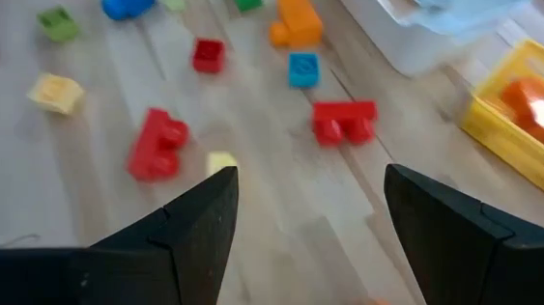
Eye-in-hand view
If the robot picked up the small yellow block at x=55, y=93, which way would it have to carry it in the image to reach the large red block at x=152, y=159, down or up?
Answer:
down
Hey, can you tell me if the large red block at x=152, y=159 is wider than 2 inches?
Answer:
nope
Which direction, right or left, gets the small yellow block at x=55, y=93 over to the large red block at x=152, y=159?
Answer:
right
